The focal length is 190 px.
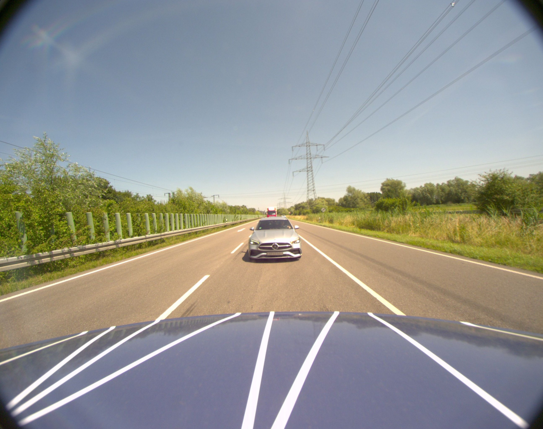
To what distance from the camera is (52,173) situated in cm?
1010

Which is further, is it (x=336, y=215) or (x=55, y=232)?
(x=336, y=215)

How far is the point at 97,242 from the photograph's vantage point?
6925 mm

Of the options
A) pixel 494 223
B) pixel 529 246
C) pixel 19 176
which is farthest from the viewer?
pixel 19 176

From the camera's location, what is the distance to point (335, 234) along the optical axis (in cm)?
1476

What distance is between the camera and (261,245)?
6005 mm

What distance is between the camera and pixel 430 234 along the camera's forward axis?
10148 mm

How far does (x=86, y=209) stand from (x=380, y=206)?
32.2 metres

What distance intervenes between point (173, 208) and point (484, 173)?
83.7ft

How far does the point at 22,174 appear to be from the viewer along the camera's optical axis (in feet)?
27.5

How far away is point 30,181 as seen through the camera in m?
8.98

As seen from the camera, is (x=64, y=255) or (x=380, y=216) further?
(x=380, y=216)

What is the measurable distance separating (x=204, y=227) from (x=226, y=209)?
22970 mm

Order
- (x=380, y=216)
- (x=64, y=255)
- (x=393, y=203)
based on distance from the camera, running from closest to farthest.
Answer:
(x=64, y=255) < (x=380, y=216) < (x=393, y=203)

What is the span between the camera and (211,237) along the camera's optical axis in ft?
50.8

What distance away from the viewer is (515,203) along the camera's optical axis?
13134 millimetres

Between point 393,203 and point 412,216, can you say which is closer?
point 412,216

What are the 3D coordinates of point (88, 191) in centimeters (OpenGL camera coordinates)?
(-1059, 142, -1097)

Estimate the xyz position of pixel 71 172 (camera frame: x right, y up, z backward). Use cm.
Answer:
(-1106, 243, -1046)

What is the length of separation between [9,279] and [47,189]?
5767 millimetres

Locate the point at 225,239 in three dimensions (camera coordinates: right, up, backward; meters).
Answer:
(-3.41, -1.67, -13.73)

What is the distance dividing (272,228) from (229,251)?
242 centimetres

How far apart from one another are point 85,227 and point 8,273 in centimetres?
275
